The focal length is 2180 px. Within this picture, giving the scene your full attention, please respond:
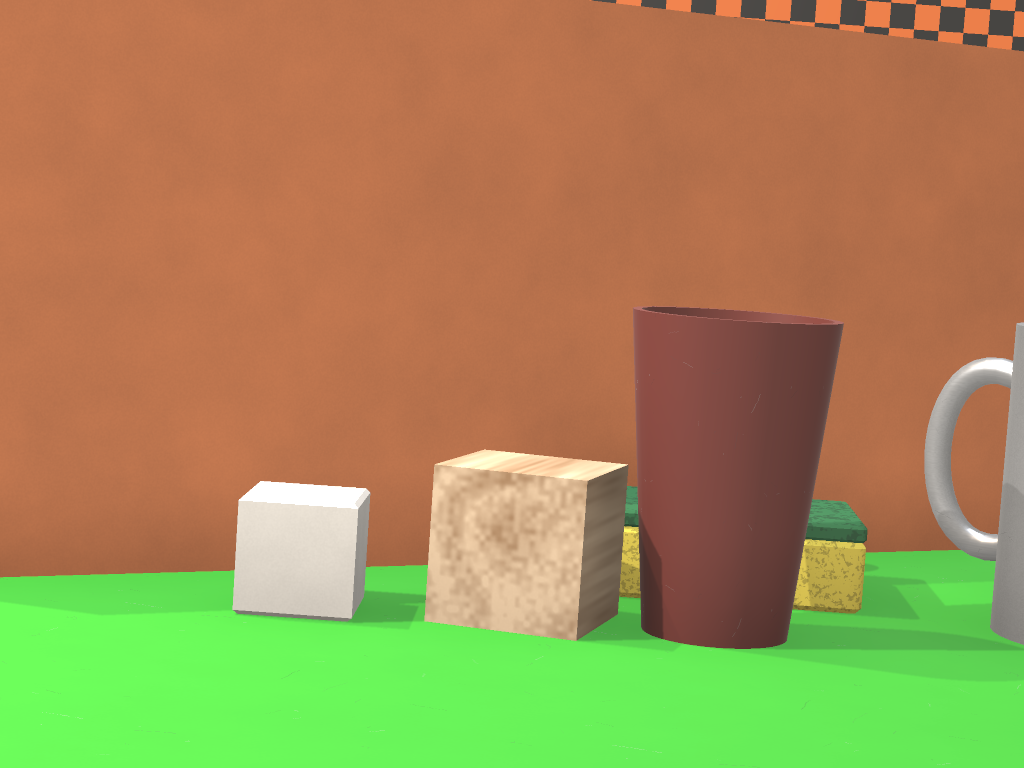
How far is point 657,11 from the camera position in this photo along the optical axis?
2.817 ft

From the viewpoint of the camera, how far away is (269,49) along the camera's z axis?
78.2 cm

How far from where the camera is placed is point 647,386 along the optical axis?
0.719 meters

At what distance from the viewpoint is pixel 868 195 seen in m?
0.919

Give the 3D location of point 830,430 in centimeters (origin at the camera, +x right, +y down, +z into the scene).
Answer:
(13.5, 2.0, 92.2)

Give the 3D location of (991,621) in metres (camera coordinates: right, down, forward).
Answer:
(0.172, 0.085, 0.782)

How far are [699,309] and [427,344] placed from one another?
0.117 meters

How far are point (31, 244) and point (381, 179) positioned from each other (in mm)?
134

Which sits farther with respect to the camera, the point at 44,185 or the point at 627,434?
the point at 627,434

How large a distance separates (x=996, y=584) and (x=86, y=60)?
36.9 centimetres

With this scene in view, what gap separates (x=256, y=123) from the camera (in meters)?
0.782

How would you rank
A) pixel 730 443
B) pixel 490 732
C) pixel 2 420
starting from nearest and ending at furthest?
pixel 490 732, pixel 730 443, pixel 2 420

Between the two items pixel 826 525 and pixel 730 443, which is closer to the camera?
pixel 730 443

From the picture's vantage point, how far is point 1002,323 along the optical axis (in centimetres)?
96.2

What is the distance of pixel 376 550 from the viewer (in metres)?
0.825

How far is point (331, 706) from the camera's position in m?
0.602

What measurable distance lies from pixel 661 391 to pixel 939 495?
15.5 centimetres
